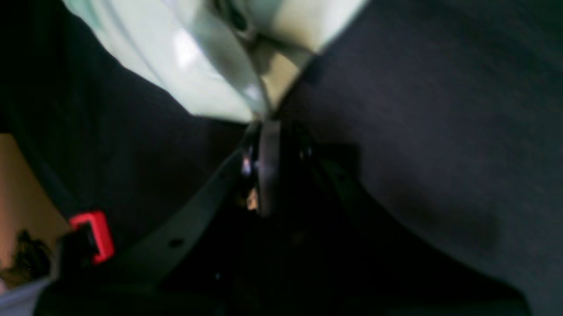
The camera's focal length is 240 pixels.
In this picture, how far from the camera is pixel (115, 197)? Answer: ~0.182 m
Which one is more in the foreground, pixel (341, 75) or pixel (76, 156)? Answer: Pixel (341, 75)
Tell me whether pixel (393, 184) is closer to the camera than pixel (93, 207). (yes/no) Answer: Yes
